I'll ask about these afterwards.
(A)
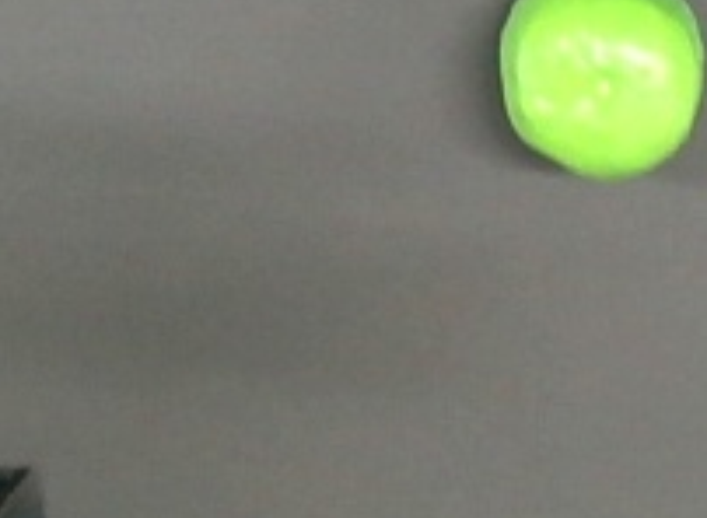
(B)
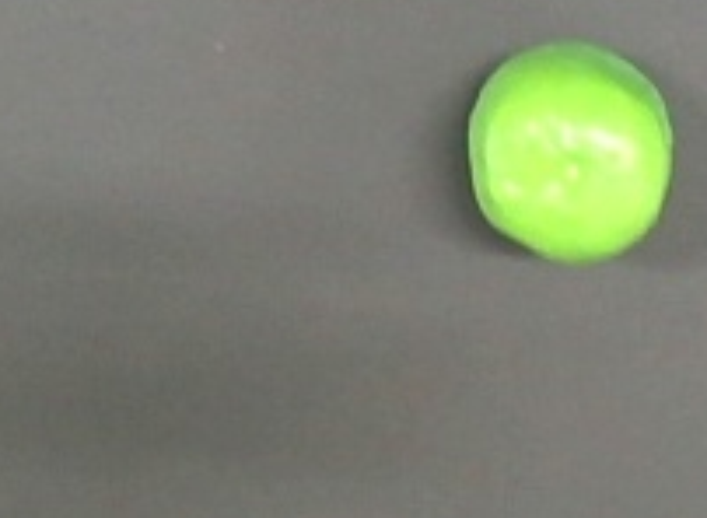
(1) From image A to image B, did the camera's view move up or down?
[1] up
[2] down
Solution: 1
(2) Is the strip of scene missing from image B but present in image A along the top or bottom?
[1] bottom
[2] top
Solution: 1
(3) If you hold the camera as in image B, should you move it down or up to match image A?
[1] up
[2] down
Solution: 2
